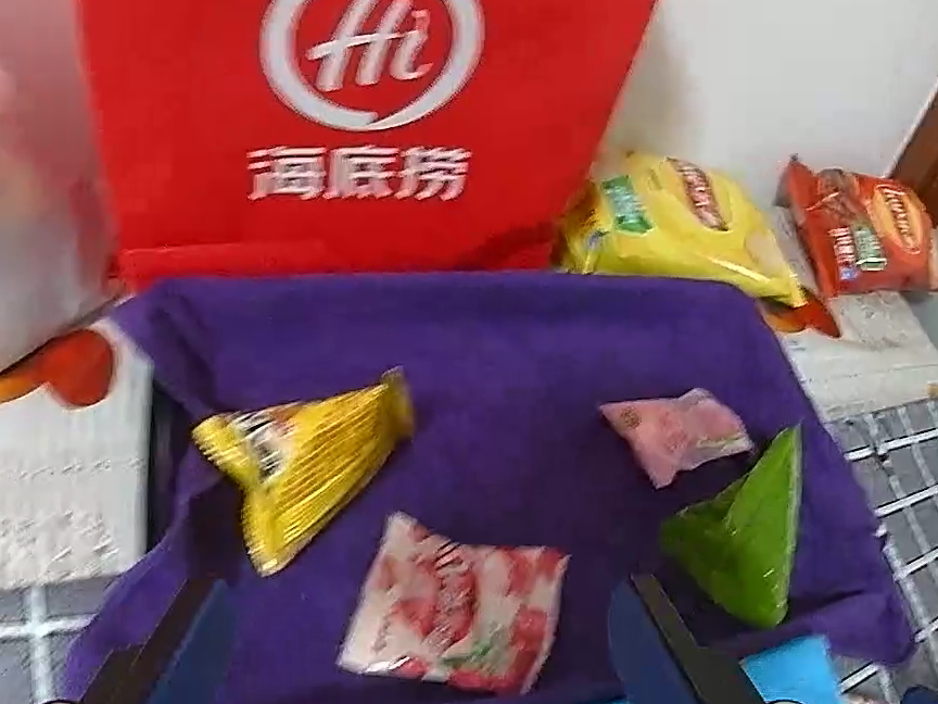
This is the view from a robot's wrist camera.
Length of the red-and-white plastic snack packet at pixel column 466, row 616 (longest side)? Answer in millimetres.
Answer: 75mm
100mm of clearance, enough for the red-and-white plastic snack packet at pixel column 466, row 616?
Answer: yep
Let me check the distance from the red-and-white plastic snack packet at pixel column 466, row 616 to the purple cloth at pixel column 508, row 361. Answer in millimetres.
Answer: 148mm
